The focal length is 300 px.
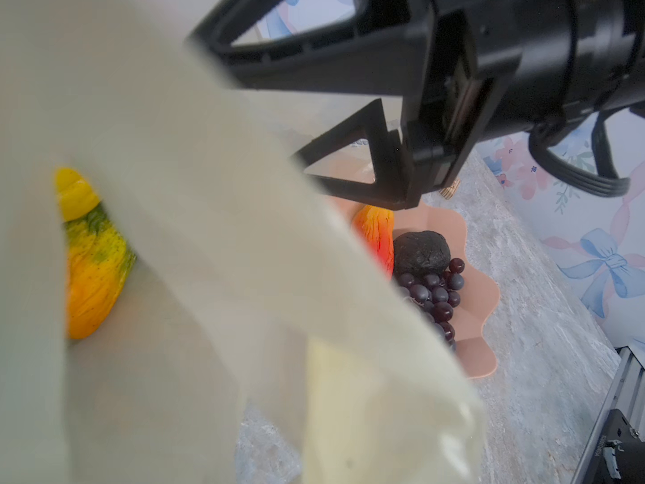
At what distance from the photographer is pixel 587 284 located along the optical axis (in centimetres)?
60.8

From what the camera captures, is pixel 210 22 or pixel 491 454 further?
pixel 491 454

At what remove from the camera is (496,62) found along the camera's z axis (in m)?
0.09

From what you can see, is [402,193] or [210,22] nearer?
[210,22]

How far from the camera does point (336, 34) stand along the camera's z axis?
0.284 ft

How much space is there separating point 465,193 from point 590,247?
1.003 ft

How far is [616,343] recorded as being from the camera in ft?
1.91

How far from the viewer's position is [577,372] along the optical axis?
1.479 feet

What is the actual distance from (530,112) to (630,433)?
581 millimetres

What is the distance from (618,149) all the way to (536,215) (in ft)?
0.59

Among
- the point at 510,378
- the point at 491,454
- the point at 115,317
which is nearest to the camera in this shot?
the point at 115,317

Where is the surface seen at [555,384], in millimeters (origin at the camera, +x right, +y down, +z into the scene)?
(346, 197, 412)

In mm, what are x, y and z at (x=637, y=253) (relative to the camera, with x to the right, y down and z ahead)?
(613, 21, 538)

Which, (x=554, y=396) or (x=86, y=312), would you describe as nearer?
(x=86, y=312)

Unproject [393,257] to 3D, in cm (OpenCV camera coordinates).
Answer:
(8.2, 1.7, 33.5)

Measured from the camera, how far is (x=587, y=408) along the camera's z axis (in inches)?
16.42

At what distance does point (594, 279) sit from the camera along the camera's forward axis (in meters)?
0.60

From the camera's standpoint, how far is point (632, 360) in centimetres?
54.9

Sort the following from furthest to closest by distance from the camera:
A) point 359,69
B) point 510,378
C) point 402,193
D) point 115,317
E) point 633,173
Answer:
1. point 633,173
2. point 510,378
3. point 115,317
4. point 402,193
5. point 359,69

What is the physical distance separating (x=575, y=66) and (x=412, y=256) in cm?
23.7

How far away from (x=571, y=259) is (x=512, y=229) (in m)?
0.18

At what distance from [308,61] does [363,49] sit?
17mm

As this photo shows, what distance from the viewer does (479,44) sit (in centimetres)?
8.5
